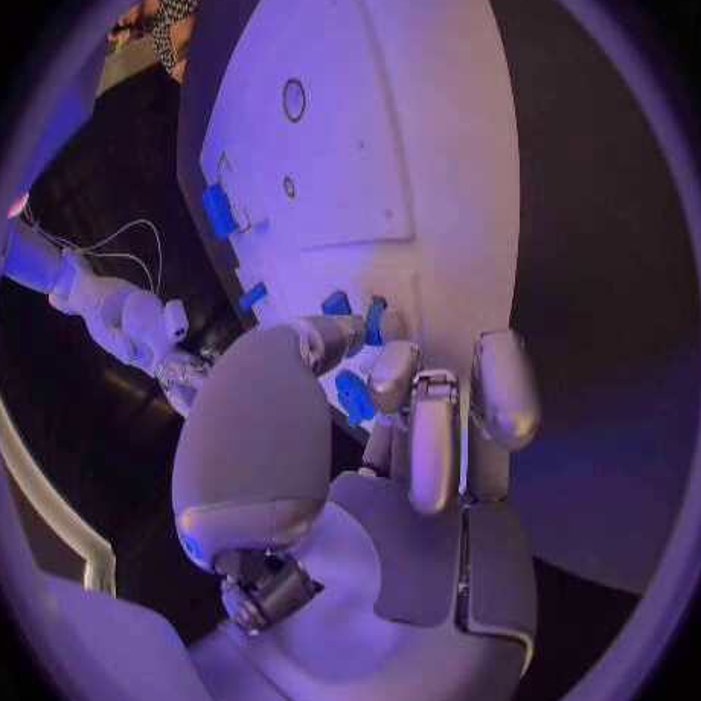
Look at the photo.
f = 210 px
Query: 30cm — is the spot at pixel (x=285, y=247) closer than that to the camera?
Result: yes
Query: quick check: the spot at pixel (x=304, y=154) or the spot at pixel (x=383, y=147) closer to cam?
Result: Of the spot at pixel (x=304, y=154) and the spot at pixel (x=383, y=147), nearest the camera position is the spot at pixel (x=383, y=147).
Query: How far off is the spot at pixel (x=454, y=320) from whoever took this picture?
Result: The camera's distance to the spot at pixel (x=454, y=320) comes out to 10.9cm.
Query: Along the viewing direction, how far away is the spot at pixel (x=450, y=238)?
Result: The spot at pixel (x=450, y=238) sits 8.8cm from the camera.
